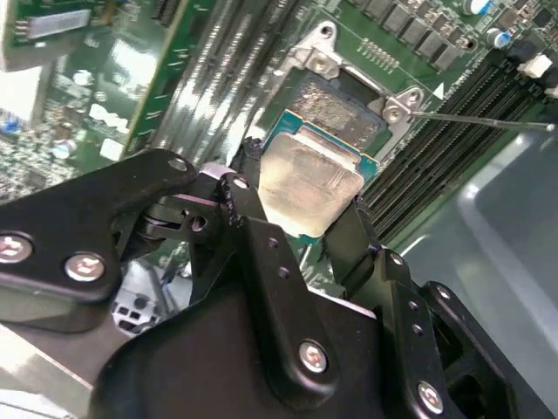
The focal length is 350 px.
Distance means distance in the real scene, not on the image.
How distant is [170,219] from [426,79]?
0.14 metres

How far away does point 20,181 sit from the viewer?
0.697ft

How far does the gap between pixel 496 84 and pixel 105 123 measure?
20.5 centimetres

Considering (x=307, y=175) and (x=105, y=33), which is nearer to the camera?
(x=307, y=175)

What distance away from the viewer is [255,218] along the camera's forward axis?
0.307 feet

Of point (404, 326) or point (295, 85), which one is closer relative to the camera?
point (404, 326)

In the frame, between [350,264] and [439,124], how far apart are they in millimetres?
103

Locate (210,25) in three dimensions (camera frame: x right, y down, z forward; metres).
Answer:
(-0.031, -0.084, 0.158)

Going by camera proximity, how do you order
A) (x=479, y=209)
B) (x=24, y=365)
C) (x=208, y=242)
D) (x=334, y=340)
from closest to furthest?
(x=24, y=365) → (x=334, y=340) → (x=208, y=242) → (x=479, y=209)

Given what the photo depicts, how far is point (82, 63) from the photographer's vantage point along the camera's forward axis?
0.17 metres

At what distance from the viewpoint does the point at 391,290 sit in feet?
0.32

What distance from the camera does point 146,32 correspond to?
0.16 m

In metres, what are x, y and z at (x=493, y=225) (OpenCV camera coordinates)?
(0.114, 0.009, 0.181)

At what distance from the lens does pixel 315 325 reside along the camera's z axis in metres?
0.07

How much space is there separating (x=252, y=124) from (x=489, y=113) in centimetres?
12.4

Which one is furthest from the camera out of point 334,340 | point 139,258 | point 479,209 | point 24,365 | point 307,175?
point 139,258

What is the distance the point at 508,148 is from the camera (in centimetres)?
19.1

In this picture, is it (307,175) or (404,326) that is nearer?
(404,326)

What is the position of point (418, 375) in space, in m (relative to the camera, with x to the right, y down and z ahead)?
(0.029, 0.035, 0.071)

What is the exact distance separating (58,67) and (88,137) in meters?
0.04

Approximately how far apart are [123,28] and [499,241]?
8.31 inches

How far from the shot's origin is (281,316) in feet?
0.22

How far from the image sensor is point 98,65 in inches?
6.78
